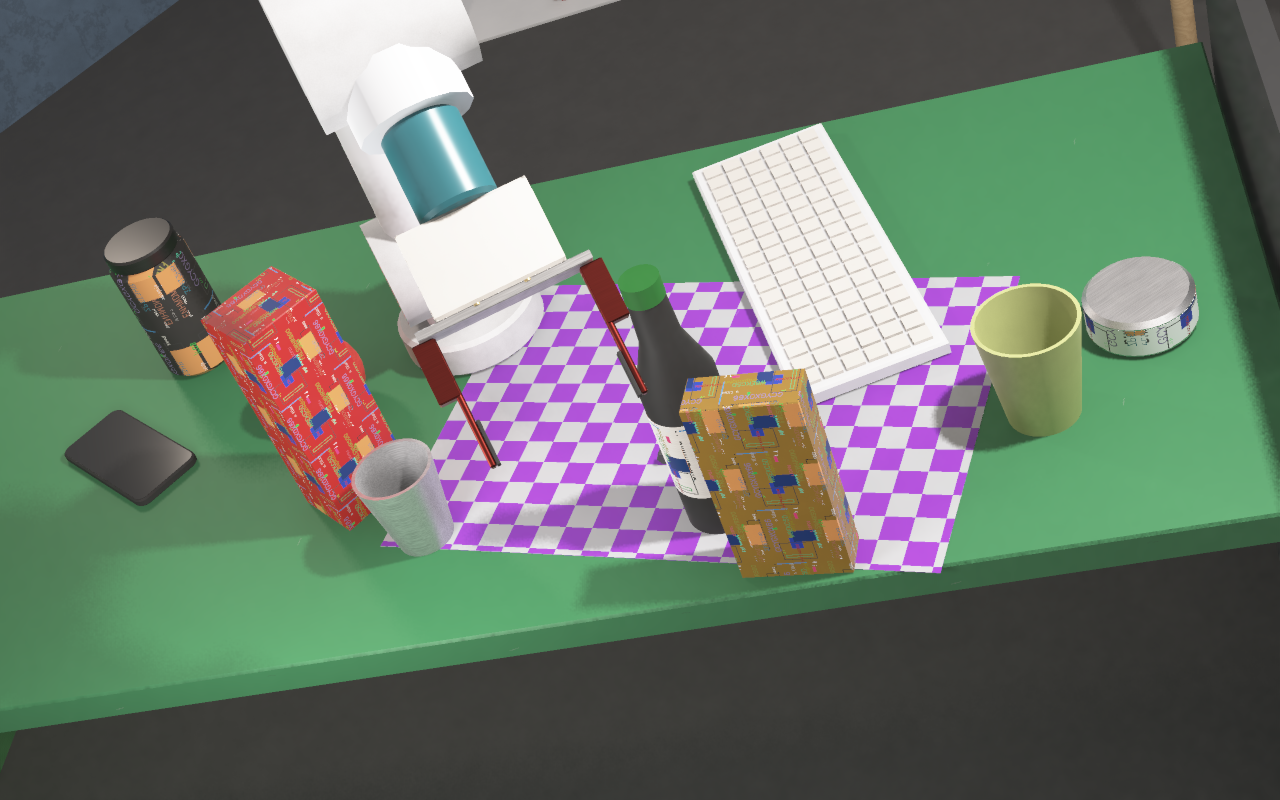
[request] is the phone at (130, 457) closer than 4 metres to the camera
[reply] yep
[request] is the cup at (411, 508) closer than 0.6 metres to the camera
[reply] nope
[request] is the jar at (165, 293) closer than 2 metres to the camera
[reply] yep
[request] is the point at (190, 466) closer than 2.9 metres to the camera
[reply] yep
